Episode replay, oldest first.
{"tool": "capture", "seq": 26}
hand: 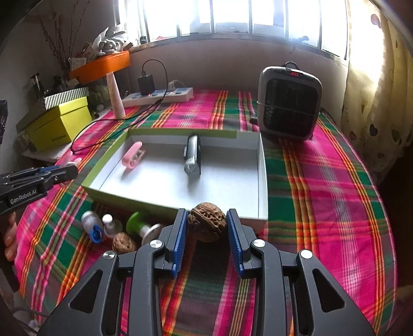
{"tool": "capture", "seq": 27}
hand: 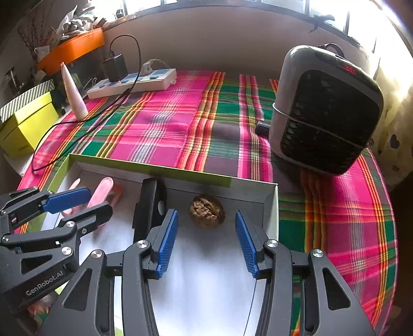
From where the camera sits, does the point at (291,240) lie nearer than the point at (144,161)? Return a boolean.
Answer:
True
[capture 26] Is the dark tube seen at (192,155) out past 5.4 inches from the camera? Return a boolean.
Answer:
True
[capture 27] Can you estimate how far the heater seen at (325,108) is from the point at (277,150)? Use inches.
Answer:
2.8
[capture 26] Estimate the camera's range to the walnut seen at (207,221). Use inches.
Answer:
4.2
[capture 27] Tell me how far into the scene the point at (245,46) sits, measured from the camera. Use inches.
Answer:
12.7
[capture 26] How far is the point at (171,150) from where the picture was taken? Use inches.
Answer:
10.5
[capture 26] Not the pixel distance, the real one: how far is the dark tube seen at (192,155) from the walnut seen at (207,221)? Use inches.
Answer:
4.9
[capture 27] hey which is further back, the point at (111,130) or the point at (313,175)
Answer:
point at (111,130)
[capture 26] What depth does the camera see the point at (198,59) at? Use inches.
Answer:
19.5
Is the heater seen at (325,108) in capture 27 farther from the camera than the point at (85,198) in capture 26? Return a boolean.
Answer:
False
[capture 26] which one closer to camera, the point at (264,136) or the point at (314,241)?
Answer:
point at (314,241)
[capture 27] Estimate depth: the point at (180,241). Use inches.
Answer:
5.0
